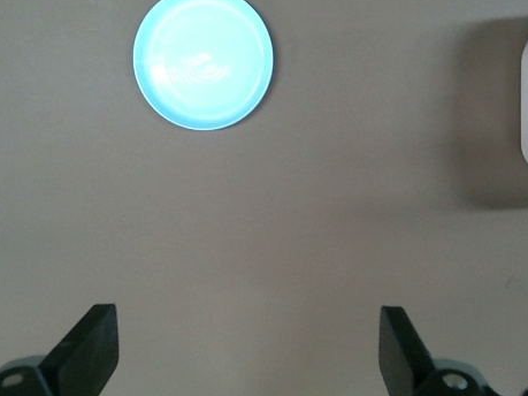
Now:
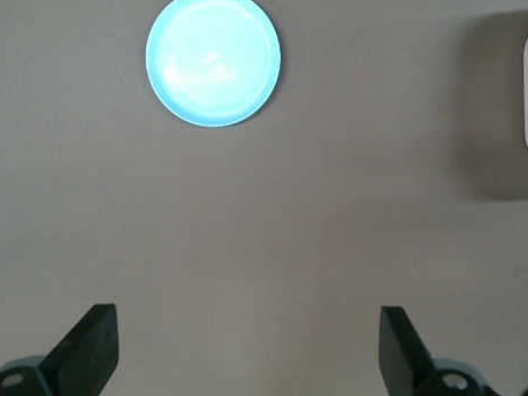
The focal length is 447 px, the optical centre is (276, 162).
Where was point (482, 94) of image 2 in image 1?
[479, 101]
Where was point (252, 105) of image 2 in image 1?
[243, 108]
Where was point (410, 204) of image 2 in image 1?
[403, 212]
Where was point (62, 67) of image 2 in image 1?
[47, 65]
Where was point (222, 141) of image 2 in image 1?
[212, 144]
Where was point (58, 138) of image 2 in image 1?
[41, 139]
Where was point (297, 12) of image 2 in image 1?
[291, 13]
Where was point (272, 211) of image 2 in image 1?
[261, 217]
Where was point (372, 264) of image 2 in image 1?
[363, 272]
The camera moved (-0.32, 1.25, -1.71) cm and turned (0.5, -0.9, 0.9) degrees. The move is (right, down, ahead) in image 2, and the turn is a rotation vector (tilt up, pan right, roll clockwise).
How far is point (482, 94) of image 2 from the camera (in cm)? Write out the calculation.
Same point in image 1: (479, 101)
Lens distortion: small
Without the rotation = (479, 101) rotated by (-0.5, 0.9, -0.9) degrees = (486, 101)
Shift in y = 101 − 94 = 7 px, too small to triangulate
Estimated depth ≈ 61.2 cm
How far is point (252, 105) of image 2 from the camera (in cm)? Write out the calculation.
Same point in image 1: (243, 108)
Lens distortion: small
Without the rotation = (243, 108) rotated by (-0.5, 0.9, -0.9) degrees = (249, 112)
Shift in y = 112 − 105 = 7 px, too small to triangulate
Estimated depth ≈ 61.5 cm
